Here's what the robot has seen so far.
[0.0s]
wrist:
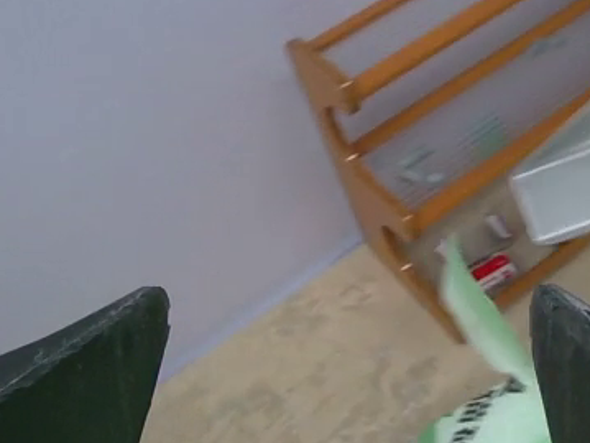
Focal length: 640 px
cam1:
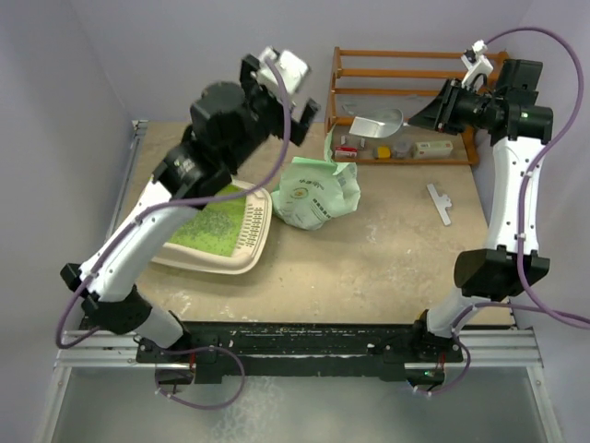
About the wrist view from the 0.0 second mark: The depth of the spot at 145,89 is 23 inches.
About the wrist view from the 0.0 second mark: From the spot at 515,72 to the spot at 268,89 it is 11 inches.
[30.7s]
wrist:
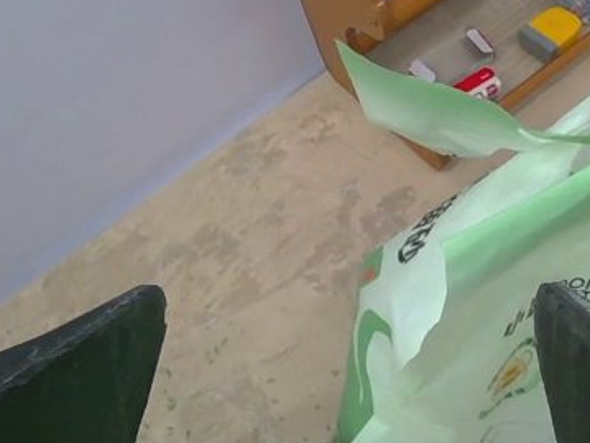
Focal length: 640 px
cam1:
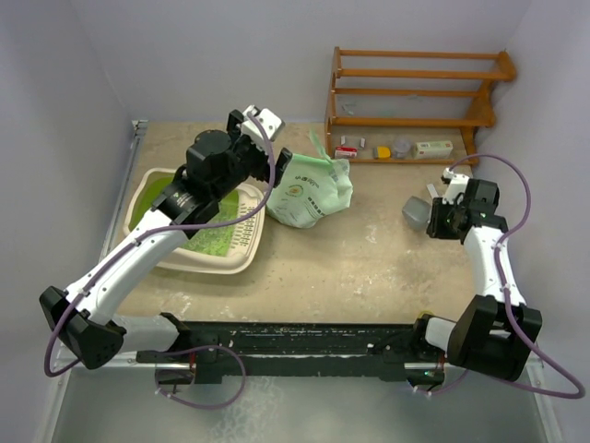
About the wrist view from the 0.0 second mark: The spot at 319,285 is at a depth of 31 inches.
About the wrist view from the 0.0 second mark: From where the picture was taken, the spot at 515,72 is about 27 inches away.
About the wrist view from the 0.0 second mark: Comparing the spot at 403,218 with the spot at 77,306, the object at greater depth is the spot at 77,306.
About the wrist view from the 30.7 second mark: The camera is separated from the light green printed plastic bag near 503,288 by 9 inches.
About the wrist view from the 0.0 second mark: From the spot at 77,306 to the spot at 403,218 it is 13 inches.
